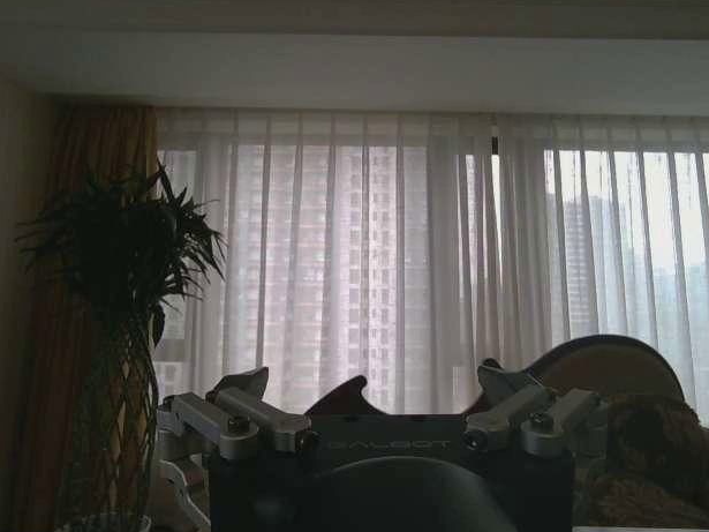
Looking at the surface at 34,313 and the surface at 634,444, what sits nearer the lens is the surface at 634,444.
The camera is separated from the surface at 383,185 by 2.6 m.
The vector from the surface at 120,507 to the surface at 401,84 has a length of 2.5 m.
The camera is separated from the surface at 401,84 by 2.2 m.
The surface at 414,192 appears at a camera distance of 2.6 m.
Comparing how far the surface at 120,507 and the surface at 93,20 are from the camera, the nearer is the surface at 93,20.
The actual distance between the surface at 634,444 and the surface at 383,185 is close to 1.7 m.
